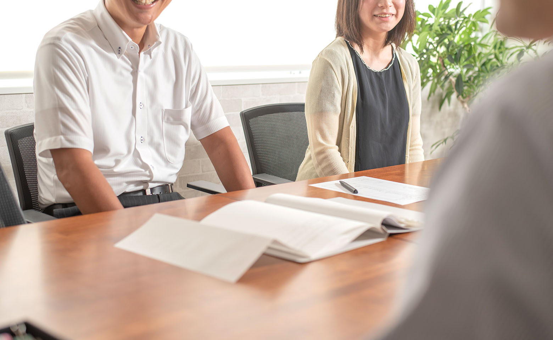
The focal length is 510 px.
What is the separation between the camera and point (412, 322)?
30 cm

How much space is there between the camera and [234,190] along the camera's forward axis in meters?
1.86

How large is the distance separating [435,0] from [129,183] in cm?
325

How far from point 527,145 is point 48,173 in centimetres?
162

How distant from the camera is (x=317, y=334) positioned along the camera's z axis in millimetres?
576

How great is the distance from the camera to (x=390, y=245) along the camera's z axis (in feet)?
2.97

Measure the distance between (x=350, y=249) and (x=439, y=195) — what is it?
1.88 ft

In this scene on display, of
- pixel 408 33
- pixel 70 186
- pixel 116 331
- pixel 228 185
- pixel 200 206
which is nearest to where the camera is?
pixel 116 331

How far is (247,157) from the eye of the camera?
3.21 m

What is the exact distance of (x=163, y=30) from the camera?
186 cm

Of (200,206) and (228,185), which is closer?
(200,206)

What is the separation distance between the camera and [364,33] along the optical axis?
83.4 inches

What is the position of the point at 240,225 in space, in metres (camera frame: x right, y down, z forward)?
(-0.06, 0.10, 0.92)

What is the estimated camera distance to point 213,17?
2955 millimetres

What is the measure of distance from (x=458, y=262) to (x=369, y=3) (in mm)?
1898

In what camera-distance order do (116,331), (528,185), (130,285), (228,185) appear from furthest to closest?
(228,185) → (130,285) → (116,331) → (528,185)

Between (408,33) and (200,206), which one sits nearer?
(200,206)

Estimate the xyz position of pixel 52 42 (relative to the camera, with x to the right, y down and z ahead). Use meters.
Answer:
(-0.68, -0.39, 1.55)

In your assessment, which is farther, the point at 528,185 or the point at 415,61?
the point at 415,61

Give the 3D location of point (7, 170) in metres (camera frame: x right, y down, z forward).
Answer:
(-1.26, 0.00, 2.42)

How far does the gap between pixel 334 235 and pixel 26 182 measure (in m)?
1.18

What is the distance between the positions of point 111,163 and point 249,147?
0.62 meters

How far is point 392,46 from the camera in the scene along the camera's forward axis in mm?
2238
